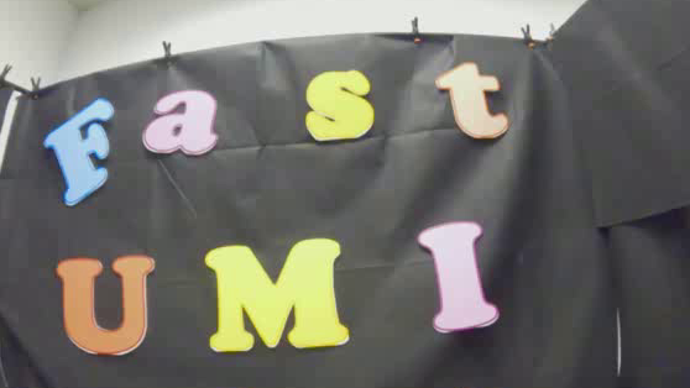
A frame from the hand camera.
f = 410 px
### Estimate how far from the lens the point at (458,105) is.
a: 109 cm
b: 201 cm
a: 109 cm

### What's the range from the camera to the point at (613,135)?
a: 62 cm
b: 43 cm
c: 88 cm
c: 88 cm

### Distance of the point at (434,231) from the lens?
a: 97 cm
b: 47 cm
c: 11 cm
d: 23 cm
a: 97 cm

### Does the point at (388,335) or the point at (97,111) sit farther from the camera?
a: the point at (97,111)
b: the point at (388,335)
a: the point at (97,111)

